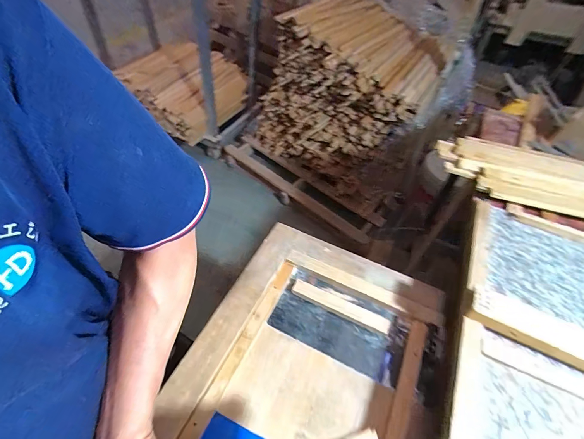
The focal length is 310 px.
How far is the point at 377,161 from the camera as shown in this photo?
154.9cm

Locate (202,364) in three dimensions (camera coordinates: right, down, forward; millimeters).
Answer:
(-158, 256, 541)

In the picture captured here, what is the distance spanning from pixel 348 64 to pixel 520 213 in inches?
38.58

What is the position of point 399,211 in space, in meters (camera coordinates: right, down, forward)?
(0.590, -0.043, 1.674)

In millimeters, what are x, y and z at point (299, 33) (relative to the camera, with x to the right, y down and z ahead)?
(37, -920, 1513)

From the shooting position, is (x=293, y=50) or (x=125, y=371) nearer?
(x=125, y=371)

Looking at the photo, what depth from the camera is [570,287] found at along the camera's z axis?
601mm

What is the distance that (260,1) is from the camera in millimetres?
2175

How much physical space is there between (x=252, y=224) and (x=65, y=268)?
164.0cm

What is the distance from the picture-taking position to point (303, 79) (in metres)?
1.57

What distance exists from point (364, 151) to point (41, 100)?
5.008ft

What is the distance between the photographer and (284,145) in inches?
75.20

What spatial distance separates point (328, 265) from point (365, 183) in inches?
42.81

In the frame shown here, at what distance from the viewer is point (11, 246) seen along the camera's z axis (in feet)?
0.60

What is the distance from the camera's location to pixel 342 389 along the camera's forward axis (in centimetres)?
54.2

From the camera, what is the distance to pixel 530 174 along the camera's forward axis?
0.80 metres

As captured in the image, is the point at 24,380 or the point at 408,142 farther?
the point at 408,142

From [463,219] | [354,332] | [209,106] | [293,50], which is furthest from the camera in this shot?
[209,106]

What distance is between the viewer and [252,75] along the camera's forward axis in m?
2.22

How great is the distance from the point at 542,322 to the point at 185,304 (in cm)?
56.3

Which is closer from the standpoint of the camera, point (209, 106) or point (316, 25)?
point (316, 25)

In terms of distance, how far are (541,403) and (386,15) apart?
198.6 cm

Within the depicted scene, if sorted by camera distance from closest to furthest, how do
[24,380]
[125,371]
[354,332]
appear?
[24,380] < [125,371] < [354,332]
